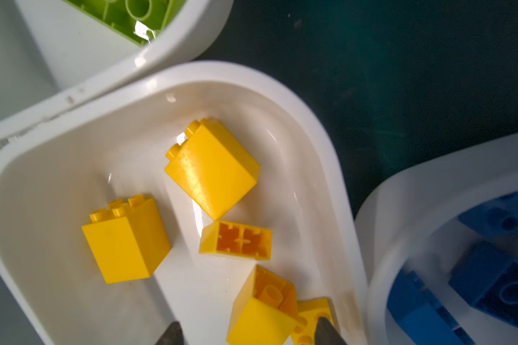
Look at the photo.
Which has less clearance from the photo's top edge, the yellow brick at column 264, row 305 or the chunky yellow lego at column 211, row 166?
Answer: the chunky yellow lego
A gripper sweeps horizontally across the image from the left edge to the right edge. Which does it pass first, the blue lego at column 423, row 319 or the yellow brick at column 264, row 305?
Answer: the yellow brick
Coming at the blue lego at column 423, row 319 from the side opposite the gripper: is that from the left or right in the image?
Answer: right
